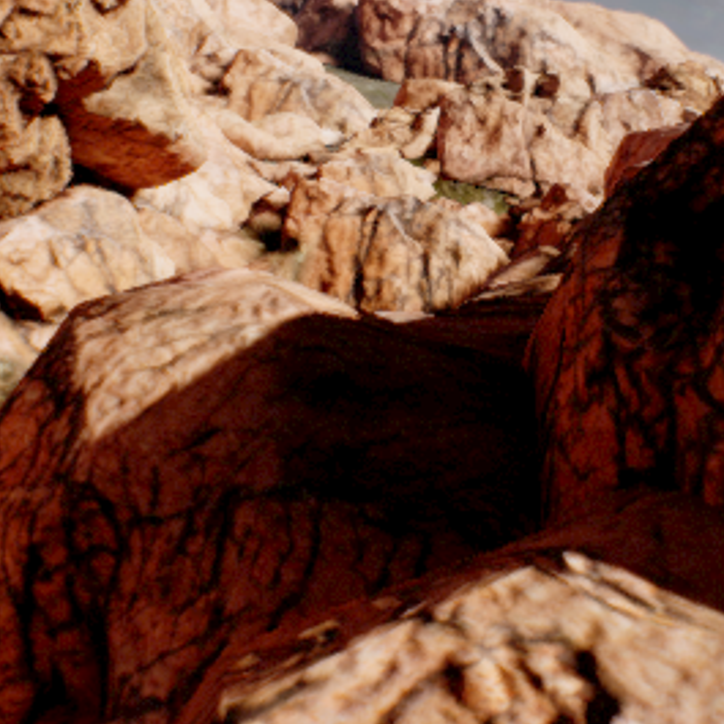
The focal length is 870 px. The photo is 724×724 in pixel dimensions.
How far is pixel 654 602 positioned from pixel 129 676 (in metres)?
7.51

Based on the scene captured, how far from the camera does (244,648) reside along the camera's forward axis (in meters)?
8.13

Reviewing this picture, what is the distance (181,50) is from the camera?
2088 inches

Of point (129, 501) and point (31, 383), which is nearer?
point (129, 501)

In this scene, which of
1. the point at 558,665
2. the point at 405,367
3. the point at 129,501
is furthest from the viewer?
the point at 405,367

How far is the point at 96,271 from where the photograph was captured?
3712cm

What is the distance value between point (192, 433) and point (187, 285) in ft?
20.4

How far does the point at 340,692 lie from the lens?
6.56 meters

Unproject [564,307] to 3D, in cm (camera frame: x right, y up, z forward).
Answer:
(367, 106, 1559)

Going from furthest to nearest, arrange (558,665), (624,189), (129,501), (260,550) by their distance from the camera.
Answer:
1. (129,501)
2. (624,189)
3. (260,550)
4. (558,665)

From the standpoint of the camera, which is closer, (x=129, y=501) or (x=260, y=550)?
(x=260, y=550)

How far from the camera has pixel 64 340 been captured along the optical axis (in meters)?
18.1

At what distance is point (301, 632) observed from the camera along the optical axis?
815 cm

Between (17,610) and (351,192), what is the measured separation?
118 ft

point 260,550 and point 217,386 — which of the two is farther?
point 217,386

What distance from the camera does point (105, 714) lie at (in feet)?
44.6

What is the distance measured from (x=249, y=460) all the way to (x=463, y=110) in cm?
4962

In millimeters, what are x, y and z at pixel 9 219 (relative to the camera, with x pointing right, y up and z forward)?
(-14130, 6198, 37196)

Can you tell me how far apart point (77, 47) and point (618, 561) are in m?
30.1

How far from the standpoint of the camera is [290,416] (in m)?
14.6

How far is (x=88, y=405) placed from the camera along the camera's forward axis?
51.2ft

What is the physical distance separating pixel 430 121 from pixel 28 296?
32.8m

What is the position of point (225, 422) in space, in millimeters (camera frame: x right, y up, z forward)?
(-2015, -732, 14465)
